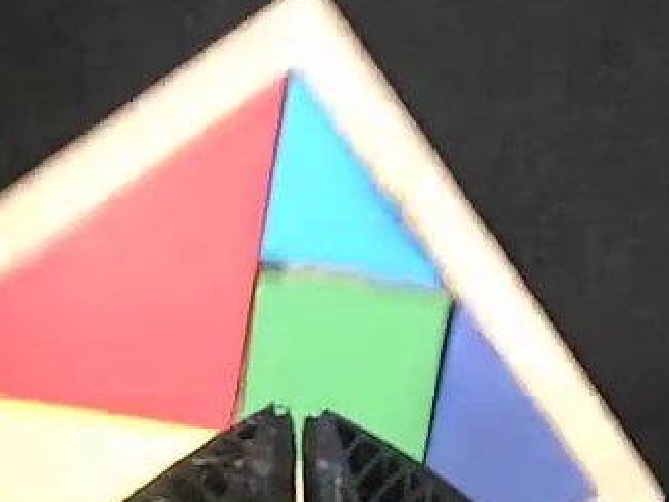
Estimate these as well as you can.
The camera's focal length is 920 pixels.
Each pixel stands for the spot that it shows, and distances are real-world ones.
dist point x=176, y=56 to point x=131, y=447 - 7.3 centimeters
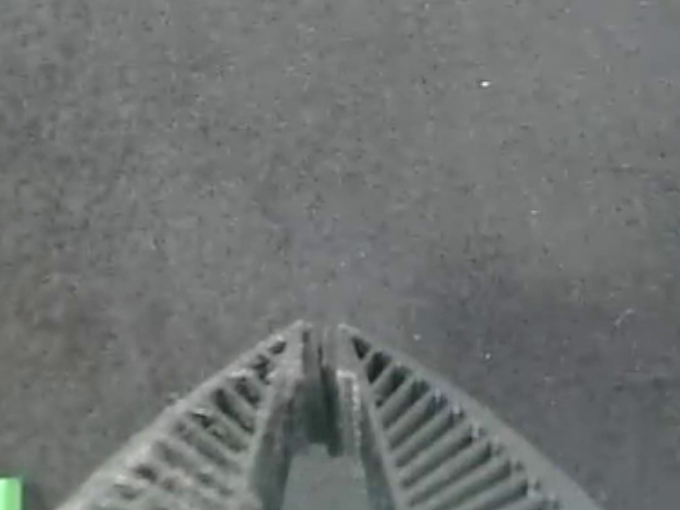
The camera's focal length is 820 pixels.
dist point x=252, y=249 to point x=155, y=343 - 2.8 centimeters
